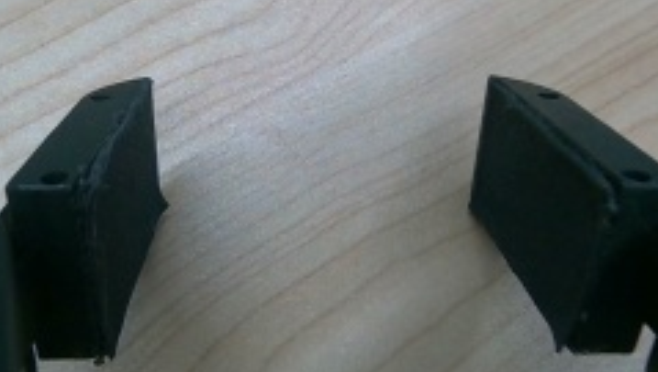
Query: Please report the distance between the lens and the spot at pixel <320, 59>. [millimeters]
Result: Roughly 120mm.
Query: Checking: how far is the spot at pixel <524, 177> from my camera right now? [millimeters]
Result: Roughly 87mm.
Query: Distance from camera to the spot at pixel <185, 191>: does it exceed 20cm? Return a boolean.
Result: False
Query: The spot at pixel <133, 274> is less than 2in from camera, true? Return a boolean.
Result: False
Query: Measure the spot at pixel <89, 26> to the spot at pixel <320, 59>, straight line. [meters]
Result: Roughly 0.048m.
